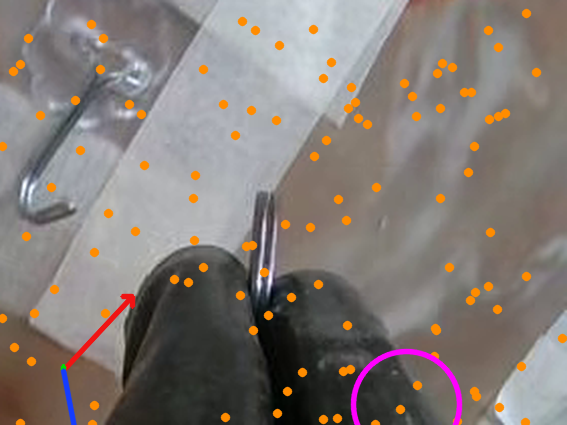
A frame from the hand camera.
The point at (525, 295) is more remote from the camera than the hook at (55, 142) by 0.090 m.
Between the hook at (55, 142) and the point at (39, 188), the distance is 0.008 m.
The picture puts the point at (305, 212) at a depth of 0.160 m.
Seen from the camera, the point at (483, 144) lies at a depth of 0.182 m.
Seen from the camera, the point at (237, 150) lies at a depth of 0.144 m.
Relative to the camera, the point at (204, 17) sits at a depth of 0.129 m.
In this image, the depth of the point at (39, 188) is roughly 0.126 m.
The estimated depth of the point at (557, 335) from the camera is 0.231 m.
